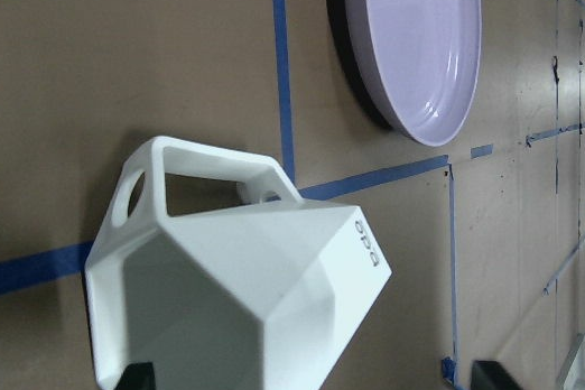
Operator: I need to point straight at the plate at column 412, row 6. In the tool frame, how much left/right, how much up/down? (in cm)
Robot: 8.9 cm to the right; 16.3 cm up.
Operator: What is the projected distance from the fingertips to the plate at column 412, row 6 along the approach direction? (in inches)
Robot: Approx. 9.4 in.
